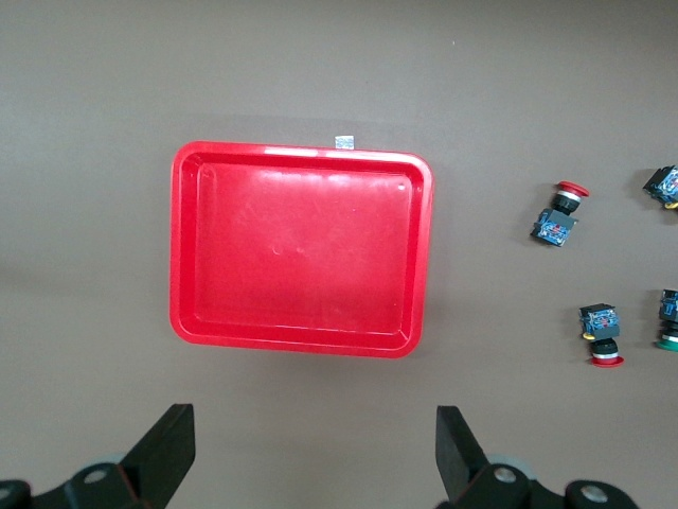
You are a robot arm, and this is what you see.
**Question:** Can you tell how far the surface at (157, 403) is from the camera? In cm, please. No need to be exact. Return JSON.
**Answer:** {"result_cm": 61}

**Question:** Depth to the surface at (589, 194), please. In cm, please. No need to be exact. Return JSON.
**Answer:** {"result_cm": 54}

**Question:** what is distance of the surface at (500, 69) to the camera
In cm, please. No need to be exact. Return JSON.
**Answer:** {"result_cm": 52}

